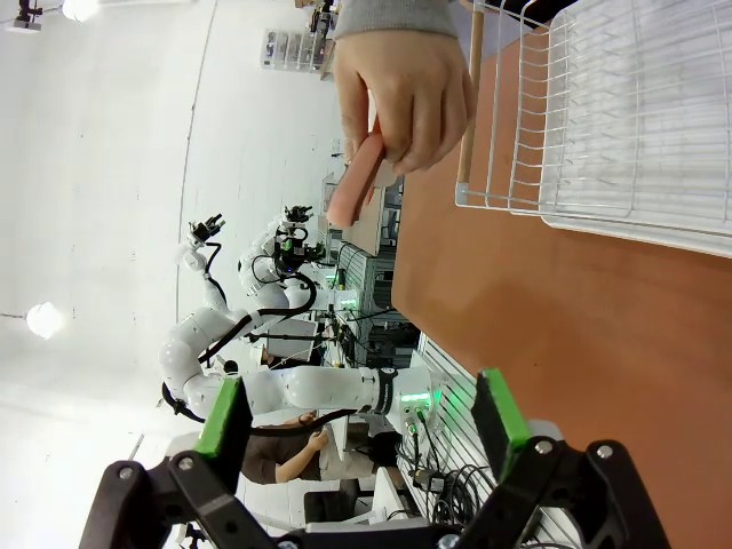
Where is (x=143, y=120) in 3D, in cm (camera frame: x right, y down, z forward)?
(-317.4, -229.2, 497.6)

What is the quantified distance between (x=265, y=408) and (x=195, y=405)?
18.5 cm

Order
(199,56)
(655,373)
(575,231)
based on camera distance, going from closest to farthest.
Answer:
1. (655,373)
2. (575,231)
3. (199,56)

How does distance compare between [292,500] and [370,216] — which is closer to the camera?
[370,216]

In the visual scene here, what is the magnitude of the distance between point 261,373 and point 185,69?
5.615m

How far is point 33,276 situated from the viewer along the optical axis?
4.856 meters

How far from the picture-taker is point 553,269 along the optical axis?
0.517 meters

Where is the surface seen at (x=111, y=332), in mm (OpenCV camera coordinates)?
(-3915, 775, 5477)

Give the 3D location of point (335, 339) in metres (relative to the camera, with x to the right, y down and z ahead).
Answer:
(-0.197, 0.365, 2.610)

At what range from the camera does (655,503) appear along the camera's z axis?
0.292 meters

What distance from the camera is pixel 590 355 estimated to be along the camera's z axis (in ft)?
1.409

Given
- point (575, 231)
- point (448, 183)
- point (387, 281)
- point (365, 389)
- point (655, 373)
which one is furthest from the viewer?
point (387, 281)

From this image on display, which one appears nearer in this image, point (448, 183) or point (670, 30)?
point (670, 30)

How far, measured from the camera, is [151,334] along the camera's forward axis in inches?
224.44

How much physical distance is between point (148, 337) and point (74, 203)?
234.3 cm

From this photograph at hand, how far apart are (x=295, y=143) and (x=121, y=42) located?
3155mm

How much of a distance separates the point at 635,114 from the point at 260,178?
5737mm

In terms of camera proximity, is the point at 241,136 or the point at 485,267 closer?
the point at 485,267

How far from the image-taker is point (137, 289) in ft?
18.029

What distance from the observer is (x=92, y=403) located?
4629 millimetres

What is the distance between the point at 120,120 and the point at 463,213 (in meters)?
5.914

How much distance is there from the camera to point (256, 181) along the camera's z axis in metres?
5.648

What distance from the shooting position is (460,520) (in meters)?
0.836
